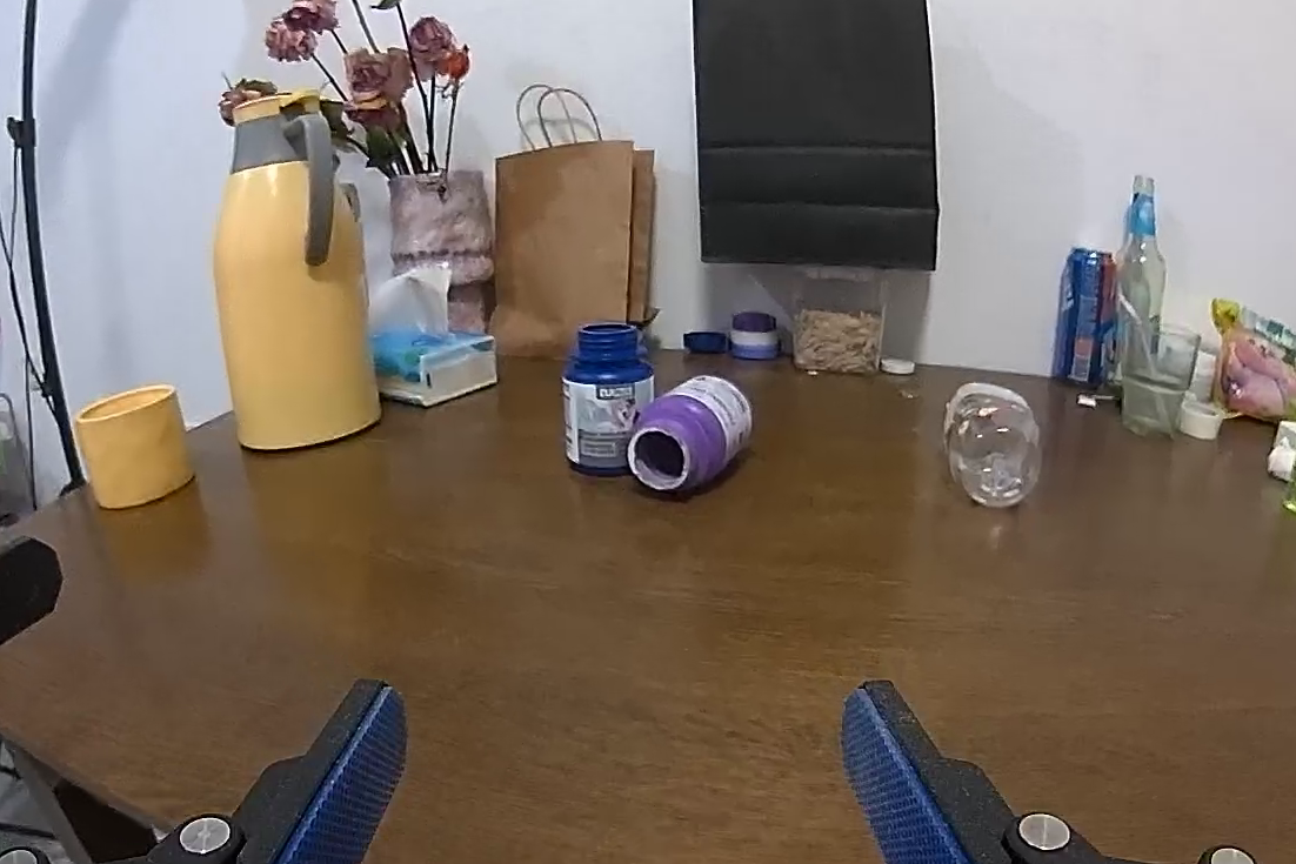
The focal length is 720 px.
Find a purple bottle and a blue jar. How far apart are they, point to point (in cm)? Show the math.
Purple bottle: pixel (690, 430), depth ≈ 44.5 cm
Blue jar: pixel (606, 377), depth ≈ 48.1 cm
Difference in the image plane ≈ 6.6 cm
Depth difference = 48.1 − 44.5 = 3.6 cm
Total distance = √(difference in the image plane² + depth difference²) = √(6.6² + 3.6²) = 7.5 cm
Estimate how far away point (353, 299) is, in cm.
58.5
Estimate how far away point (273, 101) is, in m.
0.492
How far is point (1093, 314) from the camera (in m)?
0.700
